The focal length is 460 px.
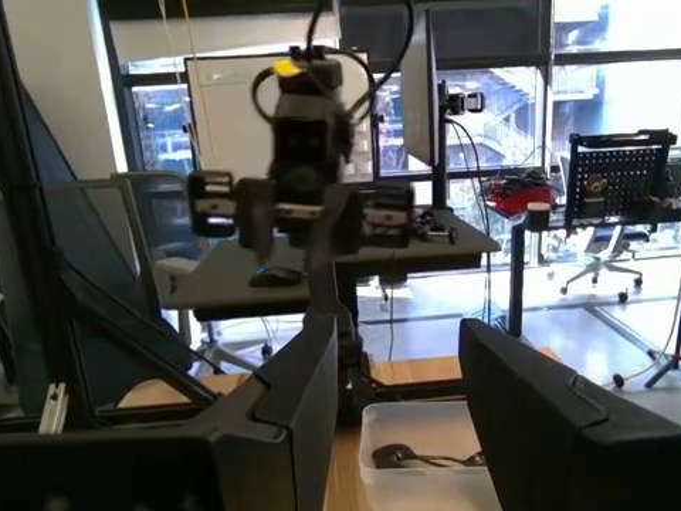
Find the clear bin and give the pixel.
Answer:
[423, 436]

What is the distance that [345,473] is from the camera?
0.581 m

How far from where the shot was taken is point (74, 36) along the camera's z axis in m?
3.159

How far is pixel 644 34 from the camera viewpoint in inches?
128.11

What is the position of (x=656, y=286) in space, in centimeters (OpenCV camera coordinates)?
(235.5, 22.8, 325.7)

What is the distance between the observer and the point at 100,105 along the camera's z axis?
3270mm

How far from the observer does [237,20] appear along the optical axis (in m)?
3.325

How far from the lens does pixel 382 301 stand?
3.359 metres

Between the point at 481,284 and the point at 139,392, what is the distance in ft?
10.039

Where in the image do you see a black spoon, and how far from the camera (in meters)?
(405, 457), 0.585 meters

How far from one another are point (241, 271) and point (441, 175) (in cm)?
63.4

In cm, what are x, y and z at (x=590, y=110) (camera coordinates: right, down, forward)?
(191.9, -111.4, 337.8)

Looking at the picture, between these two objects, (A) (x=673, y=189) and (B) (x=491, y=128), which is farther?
(B) (x=491, y=128)

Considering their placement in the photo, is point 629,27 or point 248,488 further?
point 629,27

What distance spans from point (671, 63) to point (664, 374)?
8.226 feet

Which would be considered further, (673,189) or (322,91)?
(673,189)

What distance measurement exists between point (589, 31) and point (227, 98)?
105.40 inches

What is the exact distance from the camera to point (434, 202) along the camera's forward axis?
140.6 centimetres

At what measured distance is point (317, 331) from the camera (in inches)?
3.68
